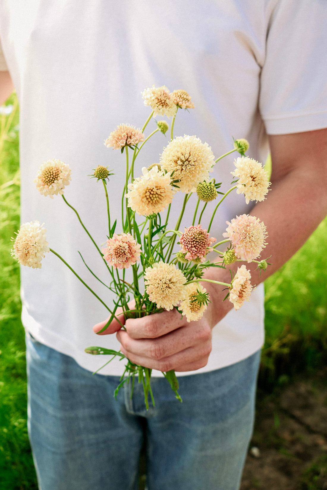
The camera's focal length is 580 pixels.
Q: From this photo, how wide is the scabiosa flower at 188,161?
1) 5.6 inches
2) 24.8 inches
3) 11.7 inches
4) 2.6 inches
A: 4)
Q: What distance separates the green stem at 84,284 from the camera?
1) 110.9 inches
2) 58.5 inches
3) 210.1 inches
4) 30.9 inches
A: 4)
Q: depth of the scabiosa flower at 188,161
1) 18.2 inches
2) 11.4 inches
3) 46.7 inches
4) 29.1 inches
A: 4)
